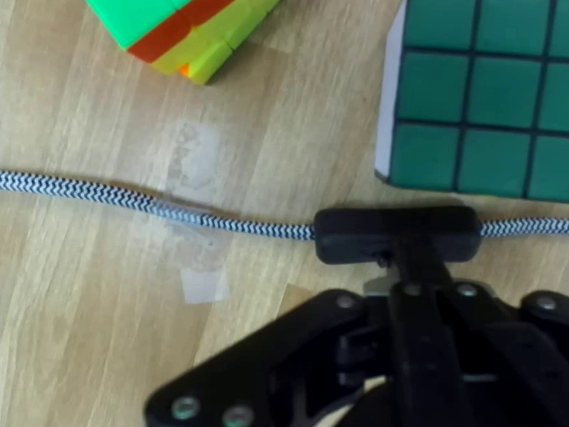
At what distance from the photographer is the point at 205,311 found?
0.642ft

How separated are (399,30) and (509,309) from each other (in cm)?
8.2

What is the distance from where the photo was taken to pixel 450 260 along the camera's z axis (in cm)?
16.9

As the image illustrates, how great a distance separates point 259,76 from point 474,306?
114 mm

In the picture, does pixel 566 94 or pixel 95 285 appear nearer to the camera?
pixel 566 94

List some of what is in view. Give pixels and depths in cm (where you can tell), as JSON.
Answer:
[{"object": "green-topped cube", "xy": [504, 92], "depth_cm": 11.9}, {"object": "black in-line switch", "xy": [350, 236], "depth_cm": 16.5}, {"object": "black-and-white braided cord", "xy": [74, 190]}]

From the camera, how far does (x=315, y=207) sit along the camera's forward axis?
0.18 m

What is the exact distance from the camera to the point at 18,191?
200mm

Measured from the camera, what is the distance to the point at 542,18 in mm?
116

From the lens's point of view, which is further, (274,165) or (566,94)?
(274,165)

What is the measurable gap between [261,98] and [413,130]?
0.252ft

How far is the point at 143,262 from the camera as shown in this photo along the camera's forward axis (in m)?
0.20

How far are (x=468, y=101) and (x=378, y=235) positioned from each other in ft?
0.20

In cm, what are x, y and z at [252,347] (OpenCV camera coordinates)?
(-0.7, 2.9, 10.3)

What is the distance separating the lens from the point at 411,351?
9.3 centimetres

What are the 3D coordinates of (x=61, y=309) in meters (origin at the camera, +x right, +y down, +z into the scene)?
(-0.090, 0.039, 0.204)

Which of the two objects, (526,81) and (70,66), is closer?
(526,81)

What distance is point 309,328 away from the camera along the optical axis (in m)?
0.11
